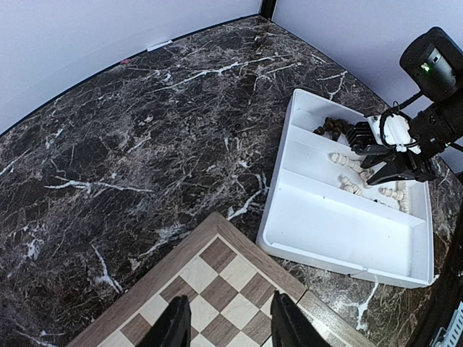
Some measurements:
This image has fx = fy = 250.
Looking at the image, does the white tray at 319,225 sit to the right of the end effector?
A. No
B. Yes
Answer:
B. Yes
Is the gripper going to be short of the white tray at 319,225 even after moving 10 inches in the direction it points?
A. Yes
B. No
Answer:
B. No
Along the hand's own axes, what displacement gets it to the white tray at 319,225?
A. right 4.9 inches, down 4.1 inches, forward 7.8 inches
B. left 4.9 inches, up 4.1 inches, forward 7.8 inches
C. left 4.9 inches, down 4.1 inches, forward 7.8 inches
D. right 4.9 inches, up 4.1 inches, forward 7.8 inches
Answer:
A. right 4.9 inches, down 4.1 inches, forward 7.8 inches
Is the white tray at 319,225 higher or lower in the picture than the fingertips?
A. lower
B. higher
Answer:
B. higher
